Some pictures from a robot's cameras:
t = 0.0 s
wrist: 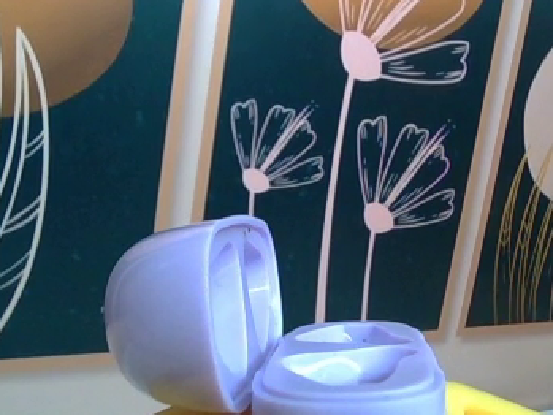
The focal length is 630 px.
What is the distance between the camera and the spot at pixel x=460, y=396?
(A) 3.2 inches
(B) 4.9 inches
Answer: (A) 3.2 inches
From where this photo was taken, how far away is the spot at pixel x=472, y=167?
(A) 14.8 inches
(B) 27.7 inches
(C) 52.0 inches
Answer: (B) 27.7 inches
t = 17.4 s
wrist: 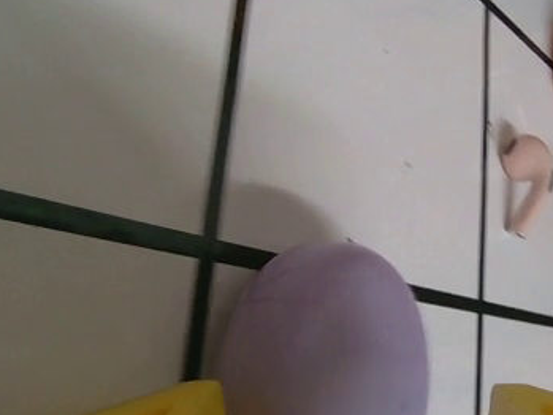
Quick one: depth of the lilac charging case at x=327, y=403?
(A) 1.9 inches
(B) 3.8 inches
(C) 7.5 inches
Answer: (B) 3.8 inches
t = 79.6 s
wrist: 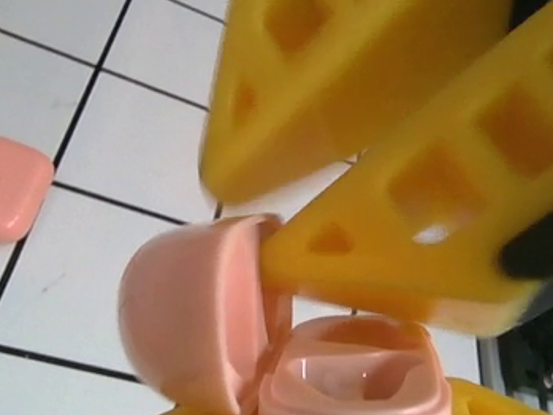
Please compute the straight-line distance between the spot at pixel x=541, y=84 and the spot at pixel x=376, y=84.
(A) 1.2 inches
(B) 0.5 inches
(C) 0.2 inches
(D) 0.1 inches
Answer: (A) 1.2 inches
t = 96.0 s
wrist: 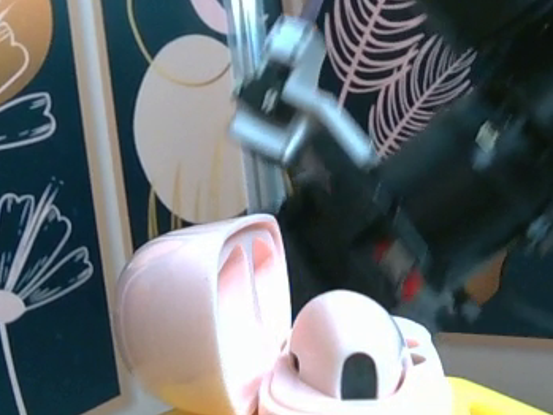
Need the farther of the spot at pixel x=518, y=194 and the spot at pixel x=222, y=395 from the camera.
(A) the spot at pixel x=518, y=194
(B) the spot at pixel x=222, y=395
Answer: (A) the spot at pixel x=518, y=194
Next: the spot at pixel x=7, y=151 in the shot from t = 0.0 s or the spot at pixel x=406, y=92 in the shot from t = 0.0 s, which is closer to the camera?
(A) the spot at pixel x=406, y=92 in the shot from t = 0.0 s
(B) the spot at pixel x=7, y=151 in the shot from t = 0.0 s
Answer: (B) the spot at pixel x=7, y=151 in the shot from t = 0.0 s
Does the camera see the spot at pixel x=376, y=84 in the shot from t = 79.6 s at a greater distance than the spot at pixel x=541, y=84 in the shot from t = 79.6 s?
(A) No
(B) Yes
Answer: (B) Yes
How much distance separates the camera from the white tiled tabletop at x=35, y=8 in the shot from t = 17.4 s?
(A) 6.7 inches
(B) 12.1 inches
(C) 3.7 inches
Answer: (C) 3.7 inches
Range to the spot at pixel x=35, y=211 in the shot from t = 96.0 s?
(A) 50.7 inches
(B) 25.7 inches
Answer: (B) 25.7 inches
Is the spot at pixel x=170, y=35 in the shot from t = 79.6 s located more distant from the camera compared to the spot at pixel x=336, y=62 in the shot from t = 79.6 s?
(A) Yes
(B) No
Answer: (A) Yes
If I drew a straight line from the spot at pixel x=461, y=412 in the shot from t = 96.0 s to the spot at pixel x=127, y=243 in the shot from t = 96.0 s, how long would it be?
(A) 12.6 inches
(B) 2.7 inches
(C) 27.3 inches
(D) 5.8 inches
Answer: (C) 27.3 inches
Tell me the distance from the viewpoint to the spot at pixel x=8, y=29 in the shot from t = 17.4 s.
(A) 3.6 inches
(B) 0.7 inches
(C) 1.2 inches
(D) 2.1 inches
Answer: (A) 3.6 inches
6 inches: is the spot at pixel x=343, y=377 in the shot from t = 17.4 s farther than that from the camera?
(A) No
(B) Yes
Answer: (A) No
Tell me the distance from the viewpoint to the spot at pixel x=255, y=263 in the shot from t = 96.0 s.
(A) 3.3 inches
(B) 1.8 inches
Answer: (A) 3.3 inches
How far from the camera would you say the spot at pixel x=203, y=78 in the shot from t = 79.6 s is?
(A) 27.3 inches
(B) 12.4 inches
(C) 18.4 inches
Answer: (C) 18.4 inches
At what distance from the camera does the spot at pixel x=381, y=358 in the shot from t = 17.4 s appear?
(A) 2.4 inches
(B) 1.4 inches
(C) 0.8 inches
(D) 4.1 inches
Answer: (D) 4.1 inches
